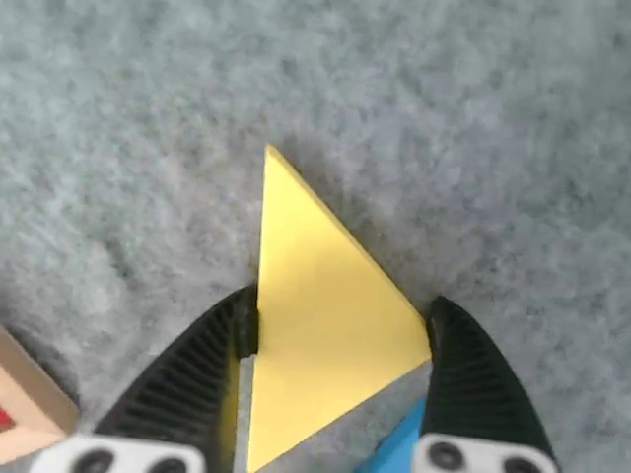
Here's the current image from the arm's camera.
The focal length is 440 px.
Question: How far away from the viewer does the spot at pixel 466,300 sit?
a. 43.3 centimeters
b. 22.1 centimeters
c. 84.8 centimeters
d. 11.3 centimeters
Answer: d.

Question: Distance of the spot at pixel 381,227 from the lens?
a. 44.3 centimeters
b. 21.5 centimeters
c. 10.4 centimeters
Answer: c.

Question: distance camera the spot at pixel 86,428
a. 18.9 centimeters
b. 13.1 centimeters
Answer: b.

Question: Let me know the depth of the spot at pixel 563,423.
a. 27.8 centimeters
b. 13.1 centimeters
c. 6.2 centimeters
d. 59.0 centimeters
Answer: b.

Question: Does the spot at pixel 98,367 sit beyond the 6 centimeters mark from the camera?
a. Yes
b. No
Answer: a.

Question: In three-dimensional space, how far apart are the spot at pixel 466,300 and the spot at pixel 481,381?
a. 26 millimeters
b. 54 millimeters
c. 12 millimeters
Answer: a.

